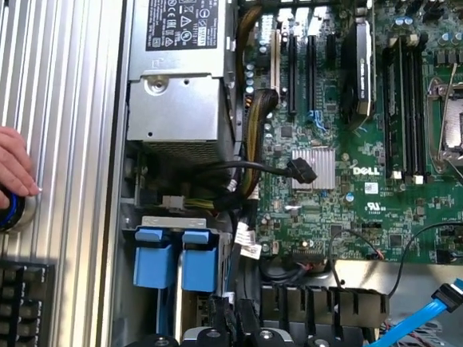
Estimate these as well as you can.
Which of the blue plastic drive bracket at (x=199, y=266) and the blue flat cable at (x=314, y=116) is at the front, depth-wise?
the blue plastic drive bracket
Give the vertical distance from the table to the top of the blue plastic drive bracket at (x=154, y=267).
around 6.5 inches
